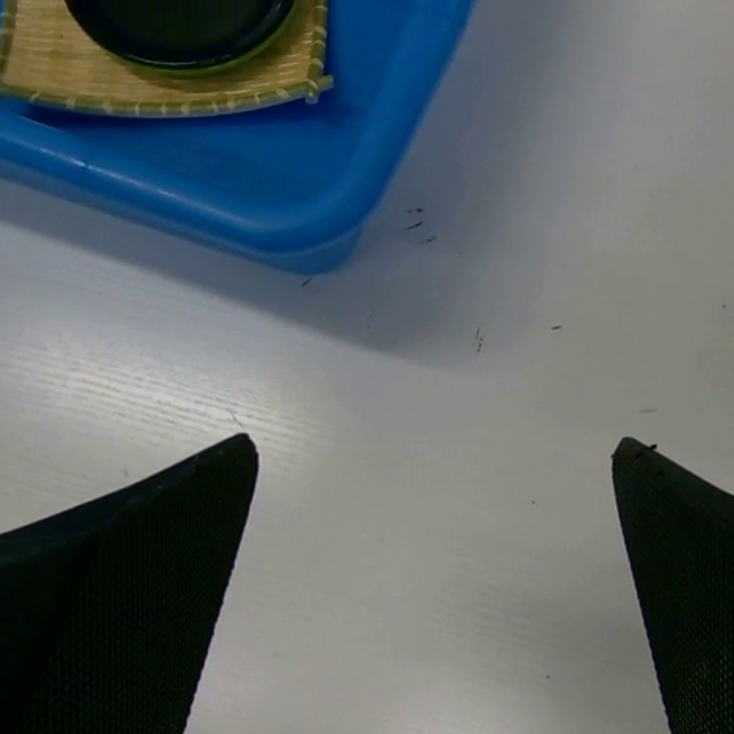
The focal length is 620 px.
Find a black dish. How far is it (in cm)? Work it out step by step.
Pixel: (166, 35)
Edge pixels: (88, 35), (273, 35)
Apparent size = 273 - 88 = 185 px
Real size ≈ 11.3 cm
Depth = focal length × real size / apparent size = 620 × 11.3 / 185 = 37.9 cm
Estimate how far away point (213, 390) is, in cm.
38.1
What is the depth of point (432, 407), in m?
0.390
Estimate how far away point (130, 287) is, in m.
0.388
